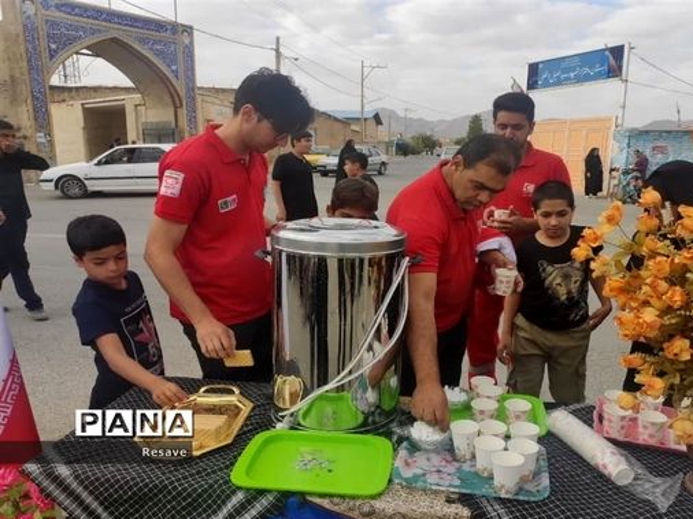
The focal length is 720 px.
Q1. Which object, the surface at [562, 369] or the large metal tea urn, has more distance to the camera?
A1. The surface at [562, 369].

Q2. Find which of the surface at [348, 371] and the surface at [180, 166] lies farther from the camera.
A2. The surface at [180, 166].

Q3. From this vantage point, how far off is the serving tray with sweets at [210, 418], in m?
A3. 1.8 m.

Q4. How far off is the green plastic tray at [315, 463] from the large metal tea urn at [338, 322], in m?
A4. 0.3 m.

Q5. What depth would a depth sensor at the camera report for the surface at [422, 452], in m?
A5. 1.7 m.

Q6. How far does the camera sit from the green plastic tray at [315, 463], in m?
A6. 1.6 m.

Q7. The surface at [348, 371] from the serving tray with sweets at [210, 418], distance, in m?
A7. 0.4 m.

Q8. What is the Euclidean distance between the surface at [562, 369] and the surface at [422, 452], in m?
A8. 1.1 m.

